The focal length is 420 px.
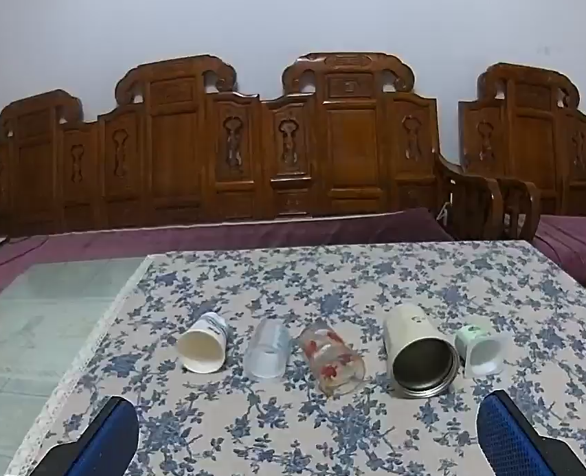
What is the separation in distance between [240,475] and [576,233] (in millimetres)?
1445

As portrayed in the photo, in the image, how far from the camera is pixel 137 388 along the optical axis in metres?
0.538

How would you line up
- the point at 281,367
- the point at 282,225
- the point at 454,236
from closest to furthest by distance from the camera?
the point at 281,367, the point at 454,236, the point at 282,225

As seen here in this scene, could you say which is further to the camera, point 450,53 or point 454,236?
point 450,53

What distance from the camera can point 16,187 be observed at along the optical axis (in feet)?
5.519

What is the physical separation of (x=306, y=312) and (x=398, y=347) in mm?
258

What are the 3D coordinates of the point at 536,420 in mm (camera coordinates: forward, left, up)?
(431, -306, -223)

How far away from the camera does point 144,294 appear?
0.817 meters

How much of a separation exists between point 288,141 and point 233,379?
121.4cm

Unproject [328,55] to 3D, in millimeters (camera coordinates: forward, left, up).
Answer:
(1569, -135, 727)

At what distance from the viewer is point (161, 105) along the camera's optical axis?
1625mm

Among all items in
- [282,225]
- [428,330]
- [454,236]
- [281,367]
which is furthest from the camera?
[282,225]

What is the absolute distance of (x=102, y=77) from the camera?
5.317 ft

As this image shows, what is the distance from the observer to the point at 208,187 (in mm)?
1661

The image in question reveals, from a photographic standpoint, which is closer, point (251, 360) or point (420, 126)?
point (251, 360)

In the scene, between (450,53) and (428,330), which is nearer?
(428,330)

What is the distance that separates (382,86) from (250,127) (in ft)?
1.801

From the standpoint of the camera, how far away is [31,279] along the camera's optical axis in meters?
0.946

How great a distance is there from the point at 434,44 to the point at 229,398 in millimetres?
1588

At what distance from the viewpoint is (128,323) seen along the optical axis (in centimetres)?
71.3

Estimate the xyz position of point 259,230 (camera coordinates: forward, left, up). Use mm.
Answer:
(1509, 120, 27)

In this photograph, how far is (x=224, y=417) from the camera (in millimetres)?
486

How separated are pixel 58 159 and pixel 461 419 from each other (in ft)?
6.050
